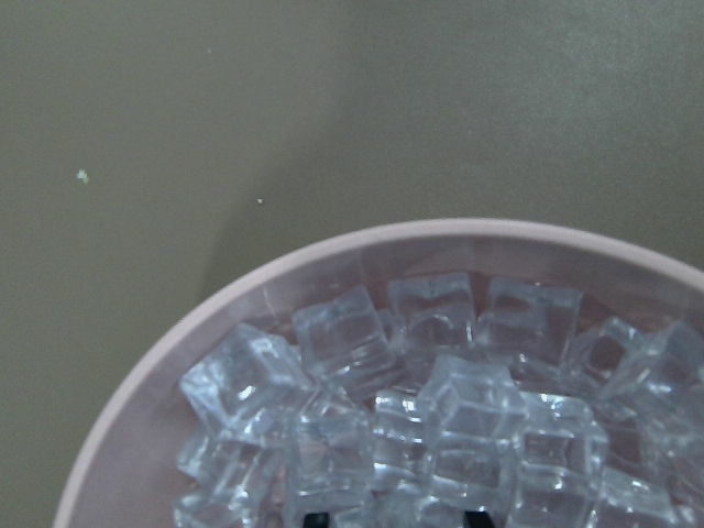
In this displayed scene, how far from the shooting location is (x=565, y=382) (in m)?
0.160

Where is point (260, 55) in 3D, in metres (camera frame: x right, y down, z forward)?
(-0.040, -0.088, 0.217)

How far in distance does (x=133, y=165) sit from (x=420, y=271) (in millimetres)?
137

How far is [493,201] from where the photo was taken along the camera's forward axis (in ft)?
0.659

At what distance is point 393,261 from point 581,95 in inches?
3.80

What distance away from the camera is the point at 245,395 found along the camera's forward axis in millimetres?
169

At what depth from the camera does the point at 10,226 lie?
9.37 inches

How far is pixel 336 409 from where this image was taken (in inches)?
6.66

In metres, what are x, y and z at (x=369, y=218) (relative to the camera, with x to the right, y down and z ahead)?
(0.006, -0.018, 0.209)

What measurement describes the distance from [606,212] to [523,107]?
5.2cm

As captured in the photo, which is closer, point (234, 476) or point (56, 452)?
point (234, 476)

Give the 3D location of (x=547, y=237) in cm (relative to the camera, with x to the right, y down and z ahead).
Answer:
(7.5, -1.0, 19.7)

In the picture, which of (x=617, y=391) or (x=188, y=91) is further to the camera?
(x=188, y=91)

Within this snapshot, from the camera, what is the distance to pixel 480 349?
6.74 inches

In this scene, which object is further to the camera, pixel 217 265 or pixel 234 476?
pixel 217 265

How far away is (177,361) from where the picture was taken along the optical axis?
0.174 metres

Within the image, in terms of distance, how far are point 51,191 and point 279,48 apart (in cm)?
12.4

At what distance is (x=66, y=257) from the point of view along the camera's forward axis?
23.3cm

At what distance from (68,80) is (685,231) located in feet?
0.879

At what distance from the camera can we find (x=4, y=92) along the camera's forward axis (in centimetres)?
23.8

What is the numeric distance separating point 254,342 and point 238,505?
52 mm
